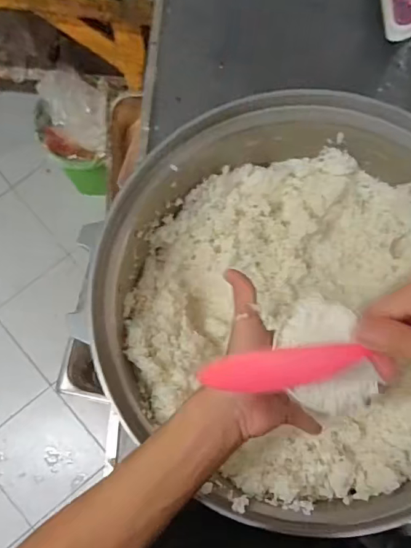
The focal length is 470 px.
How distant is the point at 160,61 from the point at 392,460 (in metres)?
0.703

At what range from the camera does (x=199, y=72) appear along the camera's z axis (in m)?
0.801

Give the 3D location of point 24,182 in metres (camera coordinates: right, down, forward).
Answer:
(-0.602, -0.286, 1.704)

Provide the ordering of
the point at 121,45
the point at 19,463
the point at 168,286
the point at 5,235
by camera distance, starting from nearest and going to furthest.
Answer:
the point at 168,286 < the point at 121,45 < the point at 19,463 < the point at 5,235

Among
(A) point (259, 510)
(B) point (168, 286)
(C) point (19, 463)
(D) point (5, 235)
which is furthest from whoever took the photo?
(D) point (5, 235)

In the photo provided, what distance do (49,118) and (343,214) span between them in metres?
1.030

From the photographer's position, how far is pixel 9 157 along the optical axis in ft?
5.530

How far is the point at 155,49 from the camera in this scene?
84.8 centimetres

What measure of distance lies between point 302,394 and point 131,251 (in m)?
0.281

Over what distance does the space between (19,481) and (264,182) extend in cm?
120.3

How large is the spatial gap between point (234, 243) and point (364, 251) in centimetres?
17.5

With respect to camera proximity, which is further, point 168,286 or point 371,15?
point 371,15

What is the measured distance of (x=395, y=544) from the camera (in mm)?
1127

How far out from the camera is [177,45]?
83.3 cm

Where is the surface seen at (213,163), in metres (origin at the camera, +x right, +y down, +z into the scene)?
(0.012, -0.127, 0.606)

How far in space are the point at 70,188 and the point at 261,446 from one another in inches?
53.43

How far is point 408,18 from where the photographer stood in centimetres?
79.4

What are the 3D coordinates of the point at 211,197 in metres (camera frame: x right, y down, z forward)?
(0.011, -0.090, 0.625)

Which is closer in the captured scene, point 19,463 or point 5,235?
point 19,463

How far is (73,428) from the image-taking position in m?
1.452

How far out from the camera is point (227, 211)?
631 mm

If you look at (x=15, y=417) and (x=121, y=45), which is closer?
(x=121, y=45)

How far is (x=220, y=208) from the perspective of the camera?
0.632 meters
